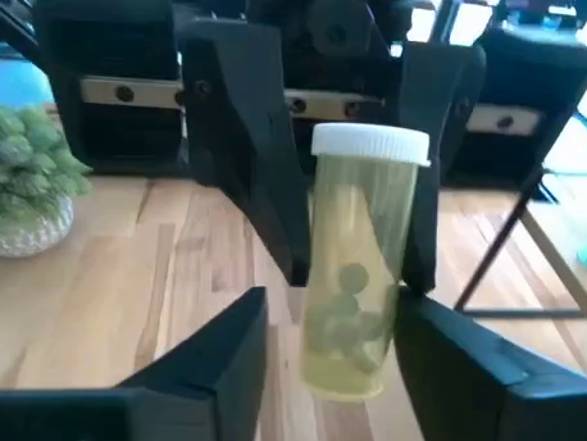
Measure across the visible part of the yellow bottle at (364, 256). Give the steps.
Physical span: about 6.3 cm
Endpoints: (357, 399), (371, 126)
Span in pixels = sqrt((371 - 357)^2 + (399 - 126)^2) = 273 px
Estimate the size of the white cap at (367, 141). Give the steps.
Physical span: about 2.5 cm
Endpoints: (312, 136), (427, 148)
Span in pixels = sqrt((427 - 312)^2 + (148 - 136)^2) = 116 px
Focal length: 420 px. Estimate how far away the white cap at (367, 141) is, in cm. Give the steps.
Distance = focal length * physical span / span in pixels = 420 * 2.5 / 116 = 9.1 cm
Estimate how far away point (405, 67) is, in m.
0.132
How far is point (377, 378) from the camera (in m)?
0.099
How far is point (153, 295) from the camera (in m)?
0.399
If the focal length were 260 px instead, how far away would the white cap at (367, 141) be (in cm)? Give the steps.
Distance = focal length * physical span / span in pixels = 260 * 2.5 / 116 = 5.6 cm
